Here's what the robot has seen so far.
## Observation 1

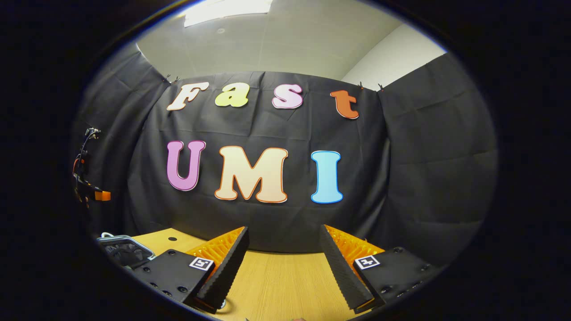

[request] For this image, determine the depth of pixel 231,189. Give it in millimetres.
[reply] 654
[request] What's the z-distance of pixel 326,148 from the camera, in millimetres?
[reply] 771
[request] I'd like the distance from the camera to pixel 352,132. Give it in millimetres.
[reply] 820
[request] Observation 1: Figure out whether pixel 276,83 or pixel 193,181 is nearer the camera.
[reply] pixel 193,181
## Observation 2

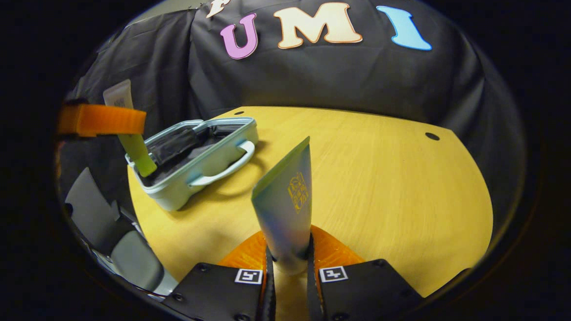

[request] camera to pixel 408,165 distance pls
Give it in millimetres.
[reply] 278
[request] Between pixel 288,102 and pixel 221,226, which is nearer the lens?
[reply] pixel 221,226
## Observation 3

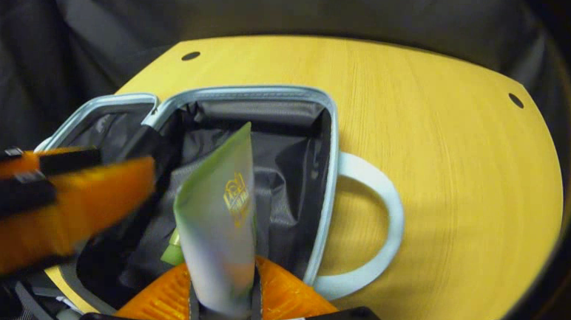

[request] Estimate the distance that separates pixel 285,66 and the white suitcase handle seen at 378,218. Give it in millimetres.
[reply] 379
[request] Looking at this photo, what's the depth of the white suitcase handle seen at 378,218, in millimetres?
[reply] 267
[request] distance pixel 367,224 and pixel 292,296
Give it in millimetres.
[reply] 190
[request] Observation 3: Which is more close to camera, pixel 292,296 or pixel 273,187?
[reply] pixel 292,296
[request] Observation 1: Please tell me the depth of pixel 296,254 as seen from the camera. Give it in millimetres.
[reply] 616
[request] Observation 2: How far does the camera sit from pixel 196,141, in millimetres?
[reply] 446
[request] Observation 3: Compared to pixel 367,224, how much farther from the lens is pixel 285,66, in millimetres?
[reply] 208
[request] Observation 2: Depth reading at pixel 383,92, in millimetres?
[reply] 480
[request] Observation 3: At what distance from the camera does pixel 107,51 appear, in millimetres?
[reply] 613
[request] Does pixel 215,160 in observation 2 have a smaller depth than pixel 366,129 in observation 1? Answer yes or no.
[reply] Yes.
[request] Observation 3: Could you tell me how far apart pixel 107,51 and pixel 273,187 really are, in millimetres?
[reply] 871
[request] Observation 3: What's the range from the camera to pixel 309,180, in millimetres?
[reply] 297
